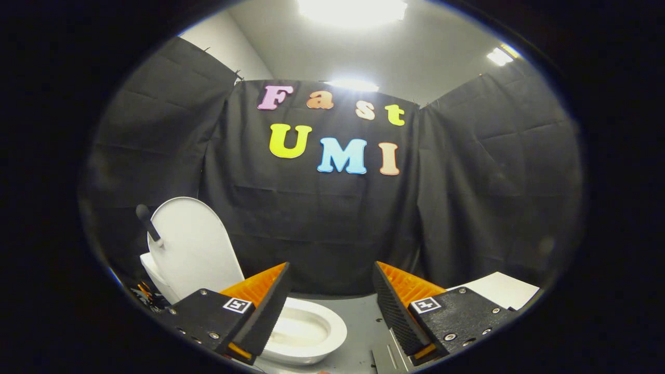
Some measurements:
### How far is the surface at 303,211 from me, looking through this camera?
Roughly 1.18 m.

### i need the depth for the surface at 317,246
Roughly 1.17 m.

### Checking: how far is the surface at 318,169 from my camera right now?
Roughly 1.23 m.

### Give an estimate of the distance between the surface at 409,193 and the surface at 317,246.
Roughly 0.83 m.

### What's the camera depth reading for the surface at 409,193?
Roughly 1.25 m.

### I'm wondering how far the surface at 274,98 is from the surface at 303,211.
Roughly 1.15 m.

